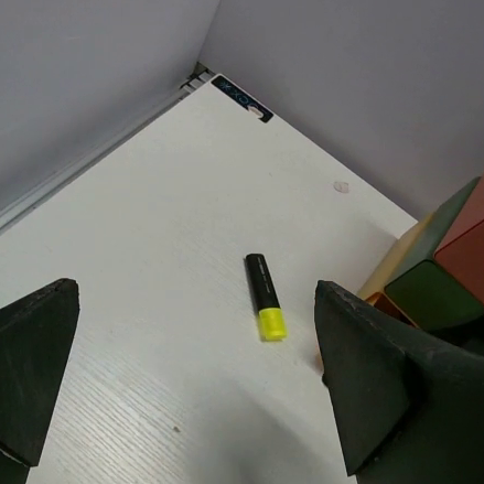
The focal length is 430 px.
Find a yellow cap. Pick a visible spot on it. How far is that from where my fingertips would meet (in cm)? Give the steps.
Where the fingertips would meet: pixel (194, 290), depth ≈ 14.9 cm
Yellow cap: pixel (272, 325), depth ≈ 46.8 cm
Ahead = object depth − fingertip depth = 46.8 − 14.9 = 31.9 cm
Right of the fingertips ≈ 7.3 cm
Down from the fingertips ≈ 7.5 cm
Distance = √(ahead² + right² + down²) = √(31.9² + 7.3² + 7.5²) = 33.6 cm
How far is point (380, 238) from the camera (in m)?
0.632
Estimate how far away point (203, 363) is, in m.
0.433
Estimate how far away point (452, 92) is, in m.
0.568
